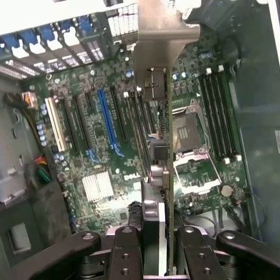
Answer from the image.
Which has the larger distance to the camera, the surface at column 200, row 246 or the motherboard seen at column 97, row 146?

The motherboard seen at column 97, row 146.

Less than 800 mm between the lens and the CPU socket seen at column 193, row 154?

Yes.

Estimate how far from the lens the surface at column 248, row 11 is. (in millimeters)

260 mm.

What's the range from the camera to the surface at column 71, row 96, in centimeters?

37.3 cm.

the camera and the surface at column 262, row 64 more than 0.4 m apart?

No.

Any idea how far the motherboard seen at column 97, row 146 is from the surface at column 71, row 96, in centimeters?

9.1 cm.

